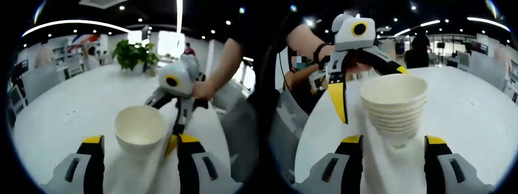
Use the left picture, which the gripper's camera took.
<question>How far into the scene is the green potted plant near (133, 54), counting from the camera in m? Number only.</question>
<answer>0.556</answer>
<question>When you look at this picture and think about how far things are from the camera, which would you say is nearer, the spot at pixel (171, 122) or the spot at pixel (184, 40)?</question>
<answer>spot at pixel (171, 122)</answer>
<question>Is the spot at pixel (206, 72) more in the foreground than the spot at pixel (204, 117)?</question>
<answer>No.</answer>
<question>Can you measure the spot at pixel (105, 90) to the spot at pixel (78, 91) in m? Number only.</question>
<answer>0.177</answer>
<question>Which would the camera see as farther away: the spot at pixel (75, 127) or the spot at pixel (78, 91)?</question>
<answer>spot at pixel (78, 91)</answer>
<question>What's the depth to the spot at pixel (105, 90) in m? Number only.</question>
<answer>0.440</answer>
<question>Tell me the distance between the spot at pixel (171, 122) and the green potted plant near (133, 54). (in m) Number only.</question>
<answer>0.512</answer>
